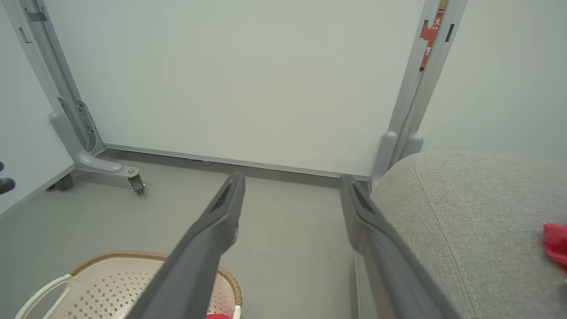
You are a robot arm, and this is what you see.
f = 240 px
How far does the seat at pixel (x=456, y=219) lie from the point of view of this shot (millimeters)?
254 mm

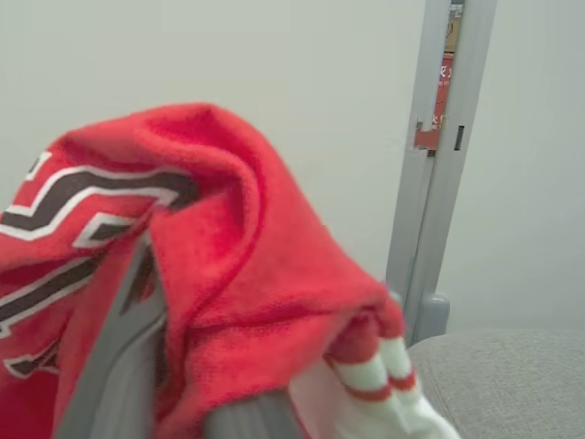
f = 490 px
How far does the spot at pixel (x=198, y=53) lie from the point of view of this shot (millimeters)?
681 mm

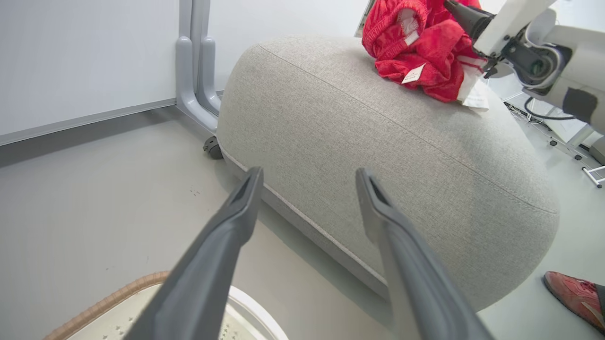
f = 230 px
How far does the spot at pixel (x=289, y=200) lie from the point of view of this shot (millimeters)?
412 mm

